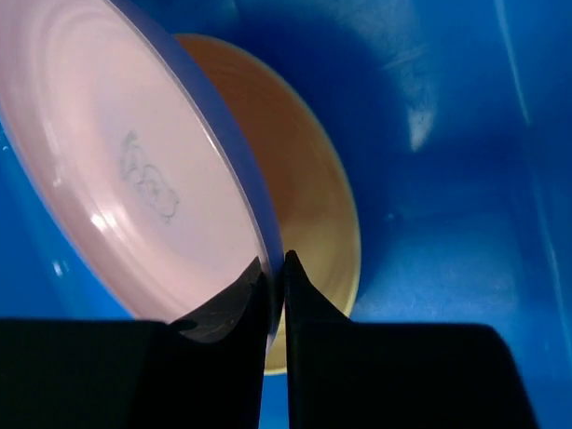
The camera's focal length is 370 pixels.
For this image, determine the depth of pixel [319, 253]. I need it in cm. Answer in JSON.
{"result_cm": 19.4}
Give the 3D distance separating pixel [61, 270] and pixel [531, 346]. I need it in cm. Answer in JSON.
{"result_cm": 41.3}
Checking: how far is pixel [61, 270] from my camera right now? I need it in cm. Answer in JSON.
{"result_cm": 38.7}
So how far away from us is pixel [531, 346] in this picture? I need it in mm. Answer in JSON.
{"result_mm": 159}
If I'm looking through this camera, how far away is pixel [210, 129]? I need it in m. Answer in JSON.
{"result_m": 0.107}
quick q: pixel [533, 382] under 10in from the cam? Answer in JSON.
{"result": true}
